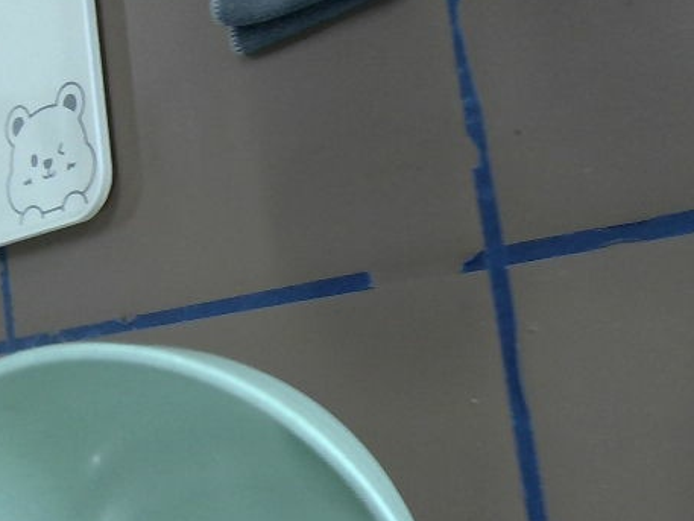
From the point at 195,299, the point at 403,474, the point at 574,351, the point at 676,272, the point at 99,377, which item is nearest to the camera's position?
the point at 99,377

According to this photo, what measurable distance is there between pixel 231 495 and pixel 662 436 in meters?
0.209

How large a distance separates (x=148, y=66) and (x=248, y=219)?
0.139 metres

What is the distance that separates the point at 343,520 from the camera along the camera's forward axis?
0.596 ft

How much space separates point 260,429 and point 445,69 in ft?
0.806

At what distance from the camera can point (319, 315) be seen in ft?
1.352

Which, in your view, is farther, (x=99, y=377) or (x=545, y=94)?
(x=545, y=94)

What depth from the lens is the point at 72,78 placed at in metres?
0.529

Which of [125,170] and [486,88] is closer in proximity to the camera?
[486,88]

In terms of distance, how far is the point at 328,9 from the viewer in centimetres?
40.1

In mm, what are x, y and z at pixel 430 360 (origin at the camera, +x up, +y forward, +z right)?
(-53, 372, 44)

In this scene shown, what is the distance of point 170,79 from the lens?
479mm

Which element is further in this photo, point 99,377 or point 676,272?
point 676,272

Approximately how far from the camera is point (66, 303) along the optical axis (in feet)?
1.772

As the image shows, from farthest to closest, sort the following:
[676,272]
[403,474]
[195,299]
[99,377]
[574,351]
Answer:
[195,299] > [403,474] > [574,351] > [676,272] > [99,377]

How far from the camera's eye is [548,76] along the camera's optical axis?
33.7 cm

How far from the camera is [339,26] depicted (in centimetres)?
40.5

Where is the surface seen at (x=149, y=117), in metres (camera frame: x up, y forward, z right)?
(0.098, 0.490, -0.135)

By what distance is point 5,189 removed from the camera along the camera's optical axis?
0.580 metres

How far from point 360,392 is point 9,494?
229 millimetres

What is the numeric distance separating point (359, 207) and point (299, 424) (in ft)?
0.796

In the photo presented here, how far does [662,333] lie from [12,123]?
507 mm

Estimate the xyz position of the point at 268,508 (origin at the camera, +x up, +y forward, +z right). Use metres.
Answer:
(-0.066, 0.187, -0.021)
